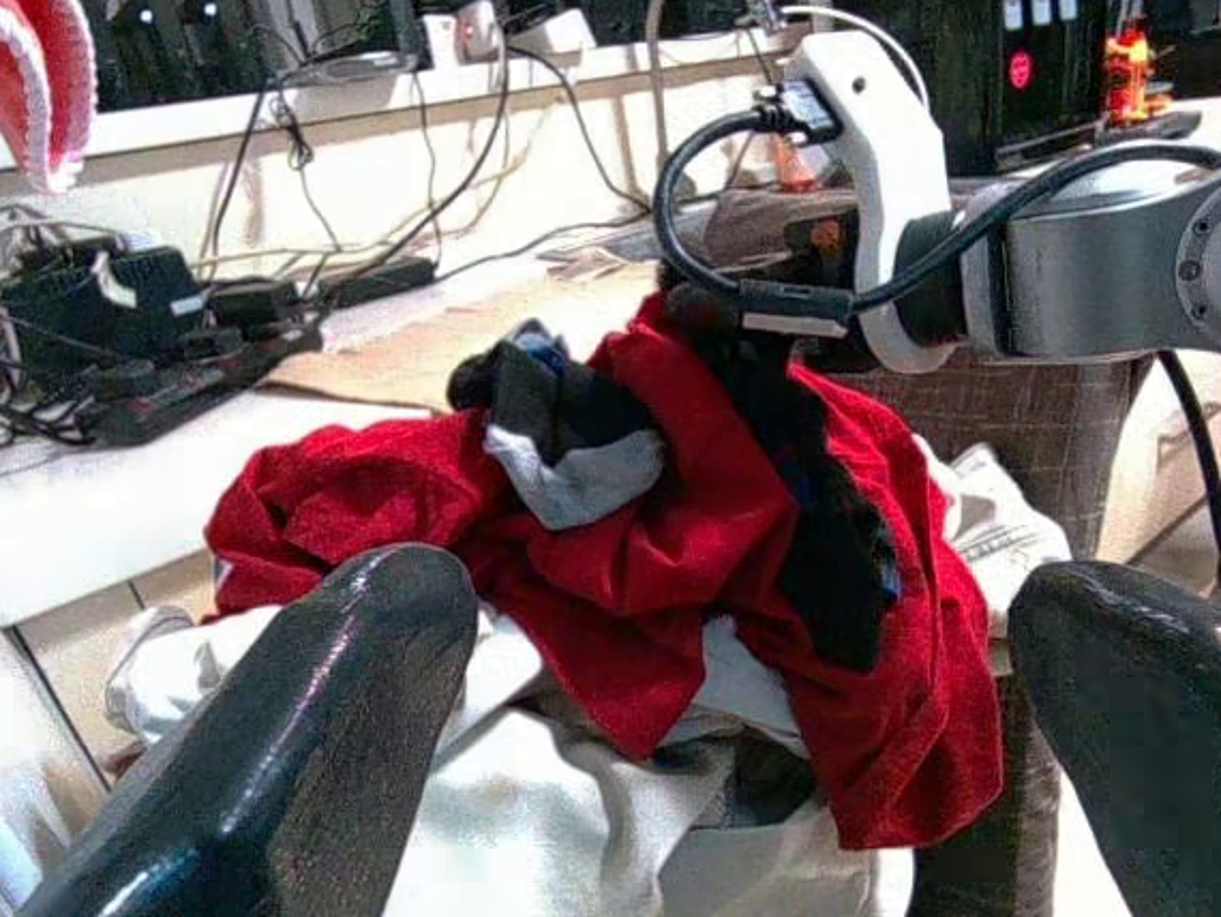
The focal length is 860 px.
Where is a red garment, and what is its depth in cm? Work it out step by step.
Pixel: (613, 596)
Edges: (584, 708), (711, 376)
Size in the image = sqrt((711 - 584)^2 + (708 - 376)^2) = 355 px
True size: about 13.5 cm
Distance = focal length * true size / size in the image = 860 * 13.5 / 355 = 32.7 cm
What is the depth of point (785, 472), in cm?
32.6
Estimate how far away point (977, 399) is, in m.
0.518
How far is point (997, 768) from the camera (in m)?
0.350
